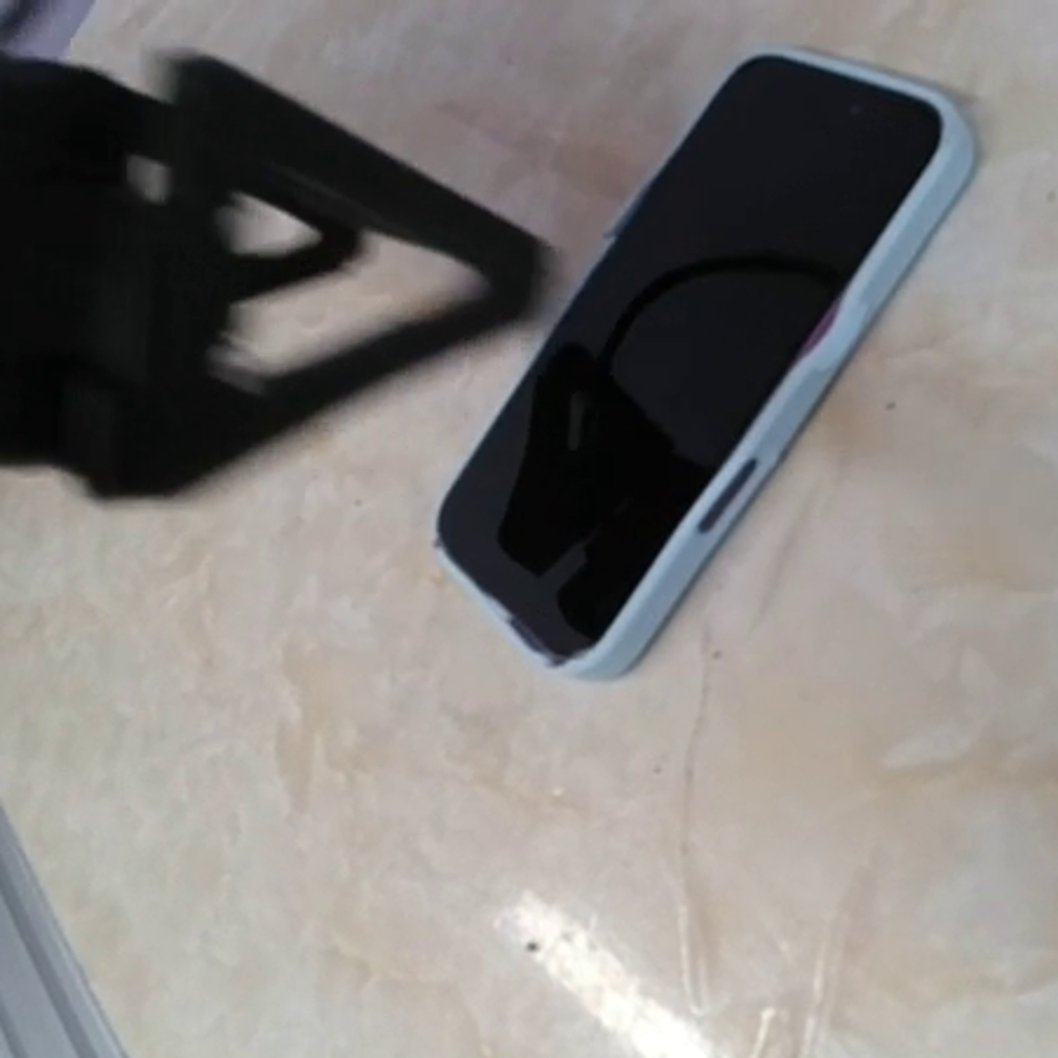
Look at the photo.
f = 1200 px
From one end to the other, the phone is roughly fifteen centimetres.
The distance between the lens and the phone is twenty-six centimetres.
